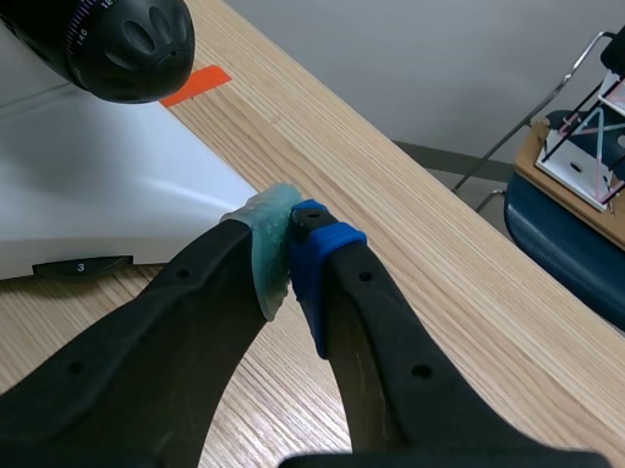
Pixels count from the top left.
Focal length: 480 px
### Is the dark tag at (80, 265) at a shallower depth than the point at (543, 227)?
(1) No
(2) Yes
2

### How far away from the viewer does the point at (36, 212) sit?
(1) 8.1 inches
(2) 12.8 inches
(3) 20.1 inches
1

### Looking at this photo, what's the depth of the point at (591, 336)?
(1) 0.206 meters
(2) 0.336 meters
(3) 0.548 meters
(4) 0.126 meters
2

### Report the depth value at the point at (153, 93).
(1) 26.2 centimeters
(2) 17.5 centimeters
2

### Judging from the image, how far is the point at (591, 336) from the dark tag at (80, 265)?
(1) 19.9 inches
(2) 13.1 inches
2

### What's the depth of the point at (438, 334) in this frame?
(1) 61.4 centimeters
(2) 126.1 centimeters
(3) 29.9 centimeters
3

